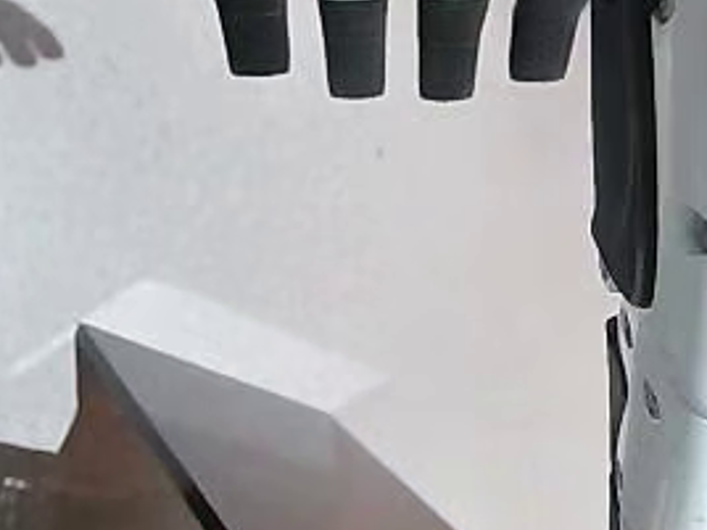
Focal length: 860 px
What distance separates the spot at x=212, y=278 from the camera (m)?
About 0.750 metres

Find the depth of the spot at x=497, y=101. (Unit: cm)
About 90.1 centimetres

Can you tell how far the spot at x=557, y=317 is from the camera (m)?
About 0.998 metres

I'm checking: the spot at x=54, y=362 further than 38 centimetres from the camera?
Yes

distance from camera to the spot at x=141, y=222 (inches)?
About 27.8 inches

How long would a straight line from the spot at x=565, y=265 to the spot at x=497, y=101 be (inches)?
About 8.7 inches

